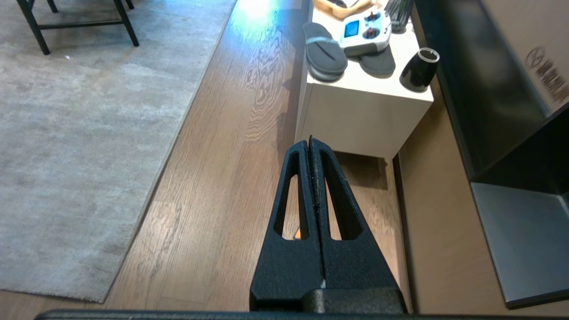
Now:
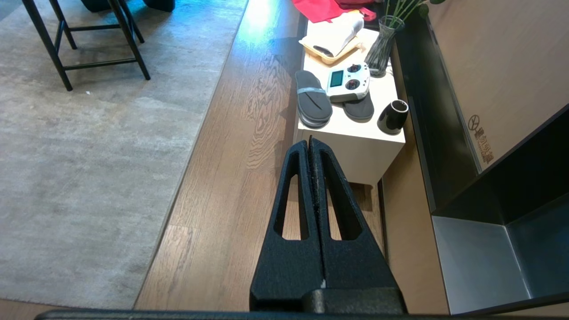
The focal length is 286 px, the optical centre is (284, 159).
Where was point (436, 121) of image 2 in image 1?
[473, 73]
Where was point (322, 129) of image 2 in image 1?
[336, 83]
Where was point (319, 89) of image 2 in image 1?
[331, 40]
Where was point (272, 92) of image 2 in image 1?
[274, 62]
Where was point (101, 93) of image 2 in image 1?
[82, 58]
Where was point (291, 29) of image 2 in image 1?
[295, 1]
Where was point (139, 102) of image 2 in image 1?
[126, 68]
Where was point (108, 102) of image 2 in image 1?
[90, 68]
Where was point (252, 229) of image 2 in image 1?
[250, 206]
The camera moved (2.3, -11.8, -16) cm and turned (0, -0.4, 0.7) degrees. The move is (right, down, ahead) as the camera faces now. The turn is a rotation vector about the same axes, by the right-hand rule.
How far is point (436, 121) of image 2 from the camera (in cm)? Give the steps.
In image 1: (473, 73)
Lens distortion: small
With the camera's turn undone = (473, 73) rotated by (0, 0.4, -0.7) degrees = (475, 70)
Disparity in y = 70 - 121 = -51 px
Pixels from centre = 70 - 159 = -89 px
Depth = (focal length * move down - pixels from centre * move ahead) / disparity = (286 * (-11.8) - (-89) * (-16)) / (-51) = (-3374.8 - 1424) / (-51) = -4798.8 / (-51) = 94.1 cm
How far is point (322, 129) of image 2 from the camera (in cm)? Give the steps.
In image 1: (336, 83)
Lens distortion: small
With the camera's turn undone = (336, 83) rotated by (0, 0.4, -0.7) degrees = (337, 82)
Disparity in y = 82 - 129 = -47 px
Pixels from centre = 82 - 159 = -77 px
Depth = (focal length * move down - pixels from centre * move ahead) / disparity = (286 * (-11.8) - (-77) * (-16)) / (-47) = (-3374.8 - 1232) / (-47) = -4606.8 / (-47) = 98.0 cm
